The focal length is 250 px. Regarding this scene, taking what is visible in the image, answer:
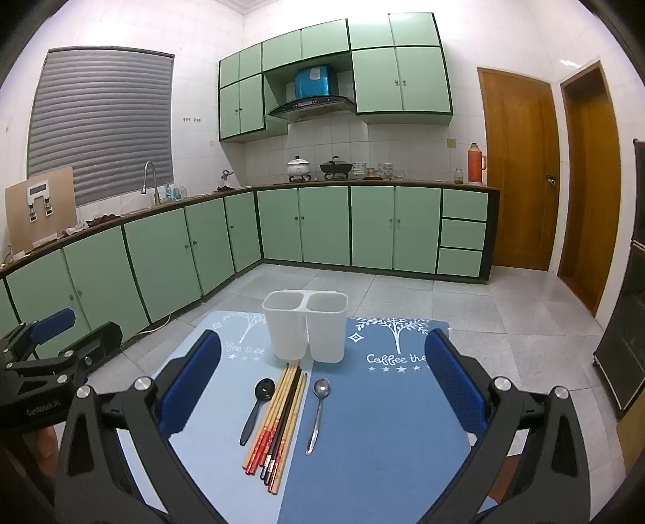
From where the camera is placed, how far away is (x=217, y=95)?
2.136 m

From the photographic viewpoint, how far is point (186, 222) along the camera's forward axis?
153.7 cm

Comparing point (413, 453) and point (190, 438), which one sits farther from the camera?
point (190, 438)

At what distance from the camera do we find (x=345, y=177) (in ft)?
7.180

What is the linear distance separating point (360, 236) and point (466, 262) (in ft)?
2.979

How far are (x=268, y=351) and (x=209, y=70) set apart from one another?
2980 millimetres

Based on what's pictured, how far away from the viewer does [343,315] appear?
41.5 cm

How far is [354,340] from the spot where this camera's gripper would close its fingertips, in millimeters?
411

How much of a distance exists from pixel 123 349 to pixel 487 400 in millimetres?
1801

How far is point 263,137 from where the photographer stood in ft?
8.294

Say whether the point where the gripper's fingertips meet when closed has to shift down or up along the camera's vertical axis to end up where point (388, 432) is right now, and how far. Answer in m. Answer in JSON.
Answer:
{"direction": "down", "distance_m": 0.213}

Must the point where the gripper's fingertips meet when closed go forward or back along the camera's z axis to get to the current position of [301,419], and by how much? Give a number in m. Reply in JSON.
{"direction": "forward", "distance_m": 0.201}

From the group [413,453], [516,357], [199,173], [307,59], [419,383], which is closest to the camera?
[413,453]

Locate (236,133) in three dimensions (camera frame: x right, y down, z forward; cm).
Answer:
(-91.8, -137.5, 223.5)

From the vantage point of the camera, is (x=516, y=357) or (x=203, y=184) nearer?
(x=516, y=357)

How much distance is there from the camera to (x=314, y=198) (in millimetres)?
2068

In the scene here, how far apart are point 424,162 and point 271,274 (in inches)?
70.27

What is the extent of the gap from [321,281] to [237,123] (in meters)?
1.851

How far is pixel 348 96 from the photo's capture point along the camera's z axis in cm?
210.3

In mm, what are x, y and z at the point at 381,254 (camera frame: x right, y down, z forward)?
(483, -78, 2008)

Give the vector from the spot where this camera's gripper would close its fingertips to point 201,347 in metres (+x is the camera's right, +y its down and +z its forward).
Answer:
(-0.055, 0.001, -0.034)

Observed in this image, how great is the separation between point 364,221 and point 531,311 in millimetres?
1516

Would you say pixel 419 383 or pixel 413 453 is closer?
pixel 413 453

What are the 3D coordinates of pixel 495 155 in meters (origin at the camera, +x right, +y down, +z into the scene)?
(1.638, -1.025, 1.765)

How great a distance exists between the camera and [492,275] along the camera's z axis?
6.197ft

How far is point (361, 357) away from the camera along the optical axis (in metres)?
0.463

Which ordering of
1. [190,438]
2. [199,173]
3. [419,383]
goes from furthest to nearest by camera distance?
[199,173] → [419,383] → [190,438]
